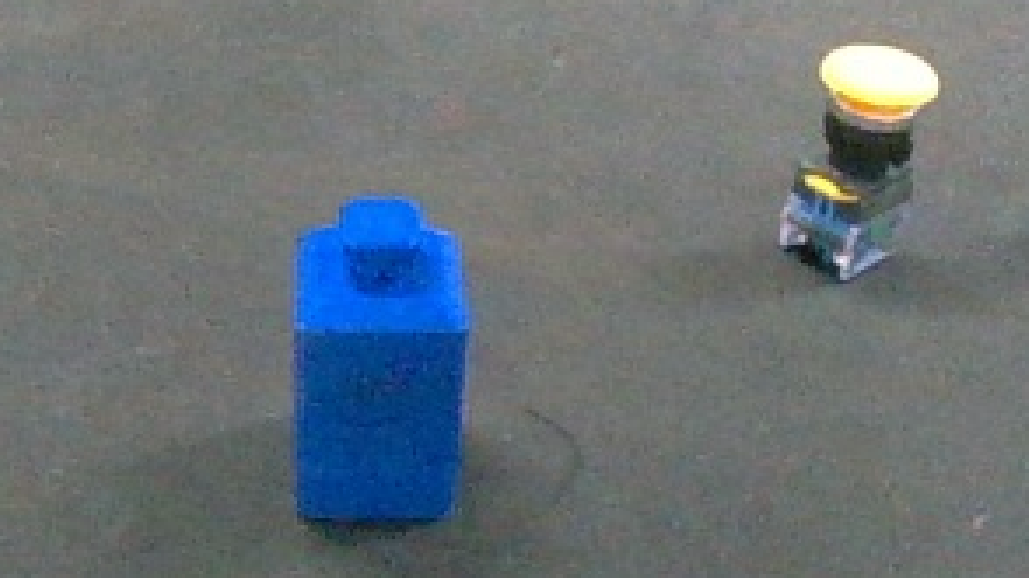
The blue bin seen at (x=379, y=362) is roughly 4.5 centimeters across.
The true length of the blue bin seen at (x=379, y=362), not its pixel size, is 9.3 centimeters.
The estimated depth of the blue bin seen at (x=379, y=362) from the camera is 37.8 centimeters.
